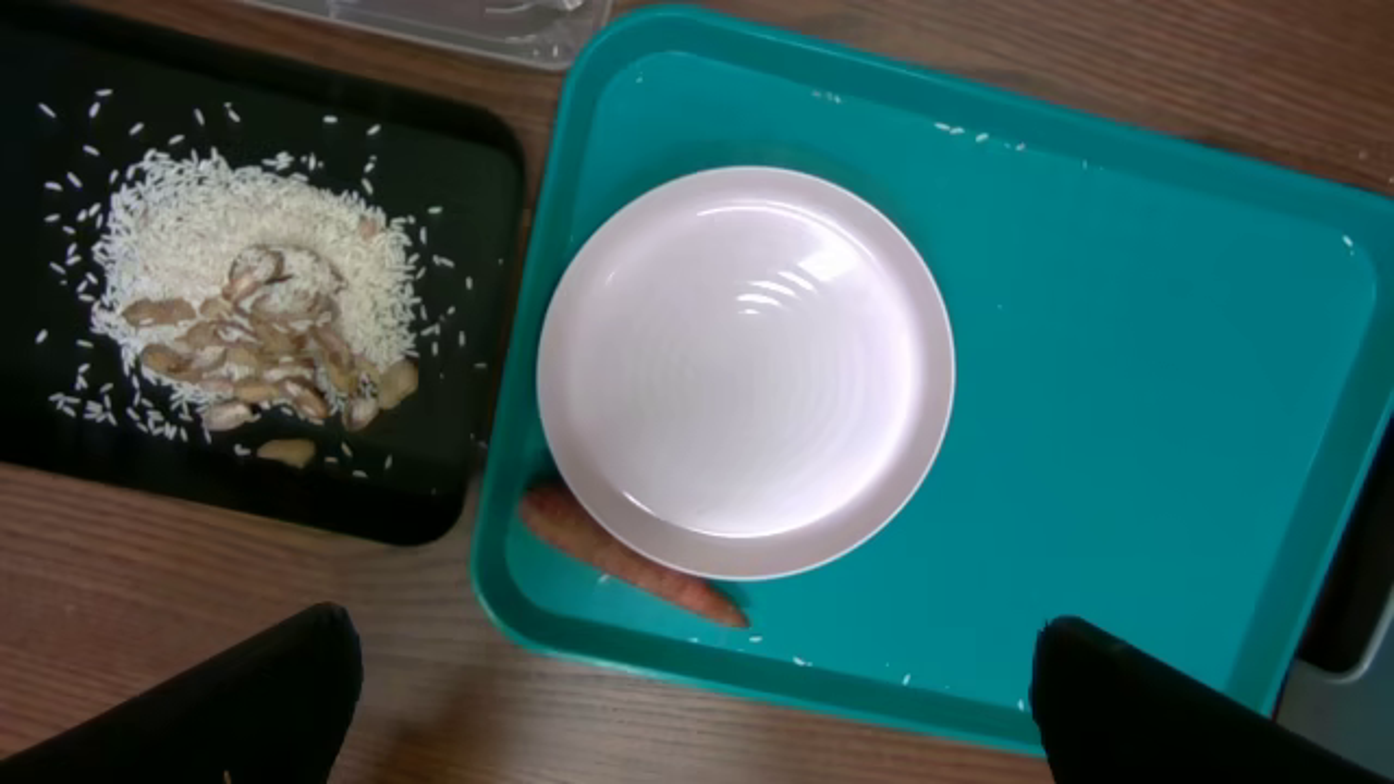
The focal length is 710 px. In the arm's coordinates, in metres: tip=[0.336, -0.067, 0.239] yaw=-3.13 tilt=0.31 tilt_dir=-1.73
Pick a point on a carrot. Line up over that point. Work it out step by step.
Carrot: pixel (554, 515)
Where the gripper would land: (669, 387)
Error right in the image: about -0.053 m
Error up in the image: about -0.056 m
Image right, in the arm's axes = (cos(yaw), sin(yaw)) = (cos(-3.13), sin(-3.13)) = (-1.000, -0.012)
Image up, in the arm's axes = (-sin(yaw), cos(yaw)) = (0.012, -1.000)
Move = error right * image right + error up * image up = -0.053 * (-1.000, -0.012) + (-0.056) * (0.012, -1.000) = (0.052, 0.057) m
Goal = tip + move = (0.336, -0.067) + (0.052, 0.057) = (0.388, -0.010) m
Length of the move = sqrt(0.052^2 + 0.057^2) = 0.077 m
Lined up already (within 0.02 m)? 0.077 >= 0.02, so no
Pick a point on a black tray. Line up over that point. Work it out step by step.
Black tray: pixel (75, 53)
Where the gripper would land: (669, 387)
Error right in the image: about -0.255 m
Error up in the image: about 0.143 m
Image right, in the arm's axes = (cos(yaw), sin(yaw)) = (cos(-3.13), sin(-3.13)) = (-1.000, -0.012)
Image up, in the arm's axes = (-sin(yaw), cos(yaw)) = (0.012, -1.000)
Move = error right * image right + error up * image up = -0.255 * (-1.000, -0.012) + 0.143 * (0.012, -1.000) = (0.257, -0.140) m
Goal = tip + move = (0.336, -0.067) + (0.257, -0.140) = (0.593, -0.207) m
Length of the move = sqrt(0.257^2 + (-0.140)^2) = 0.293 m
Lined up already (within 0.02 m)? 0.293 >= 0.02, so no
